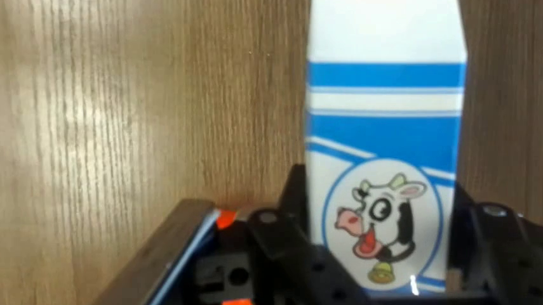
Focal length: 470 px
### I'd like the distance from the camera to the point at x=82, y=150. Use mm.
280 millimeters

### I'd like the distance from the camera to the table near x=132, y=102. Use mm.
276 millimeters

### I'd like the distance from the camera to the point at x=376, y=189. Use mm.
124 millimeters

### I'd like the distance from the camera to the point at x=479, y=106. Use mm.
296 millimeters

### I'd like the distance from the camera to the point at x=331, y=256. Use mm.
101 millimeters

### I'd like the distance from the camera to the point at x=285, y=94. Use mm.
283 millimeters

